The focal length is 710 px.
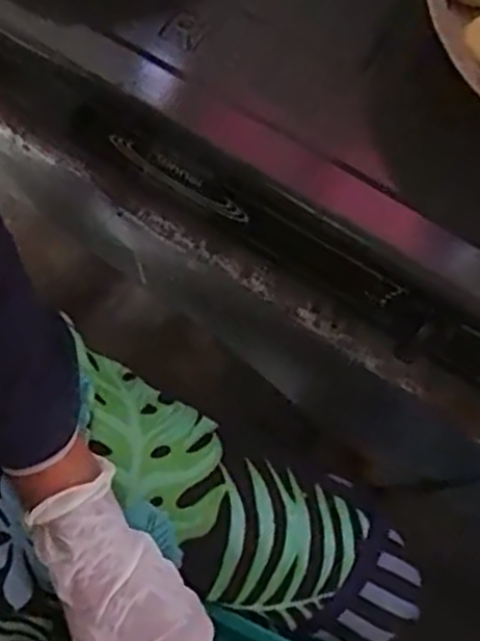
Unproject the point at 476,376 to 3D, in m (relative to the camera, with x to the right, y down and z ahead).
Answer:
(0.164, 0.038, 0.534)

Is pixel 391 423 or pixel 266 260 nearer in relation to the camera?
pixel 266 260

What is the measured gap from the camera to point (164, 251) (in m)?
0.618

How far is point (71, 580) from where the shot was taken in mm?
391

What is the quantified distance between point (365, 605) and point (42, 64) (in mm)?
441

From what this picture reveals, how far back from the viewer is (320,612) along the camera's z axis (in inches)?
18.56

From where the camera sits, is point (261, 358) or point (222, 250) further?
point (261, 358)

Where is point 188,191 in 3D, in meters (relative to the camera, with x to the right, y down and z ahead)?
(-0.040, -0.099, 0.543)

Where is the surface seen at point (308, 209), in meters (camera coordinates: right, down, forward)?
(0.045, -0.076, 0.493)

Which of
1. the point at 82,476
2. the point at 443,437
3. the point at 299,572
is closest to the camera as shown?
the point at 82,476

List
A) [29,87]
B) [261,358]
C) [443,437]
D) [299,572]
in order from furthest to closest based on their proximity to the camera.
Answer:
[261,358]
[443,437]
[29,87]
[299,572]

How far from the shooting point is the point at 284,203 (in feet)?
1.635

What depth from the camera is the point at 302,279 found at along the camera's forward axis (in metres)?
0.558

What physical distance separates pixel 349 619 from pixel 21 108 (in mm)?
454

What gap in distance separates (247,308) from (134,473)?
21.9 cm

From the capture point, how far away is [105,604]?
1.275 ft

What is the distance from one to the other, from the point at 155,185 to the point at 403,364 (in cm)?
23.5

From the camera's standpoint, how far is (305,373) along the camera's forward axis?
649 millimetres

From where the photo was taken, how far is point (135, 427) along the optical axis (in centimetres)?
44.9

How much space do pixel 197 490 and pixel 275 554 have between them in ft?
0.212

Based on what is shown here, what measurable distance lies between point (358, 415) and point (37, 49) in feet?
1.345

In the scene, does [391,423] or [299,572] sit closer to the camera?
[299,572]

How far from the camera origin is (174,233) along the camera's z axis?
592mm
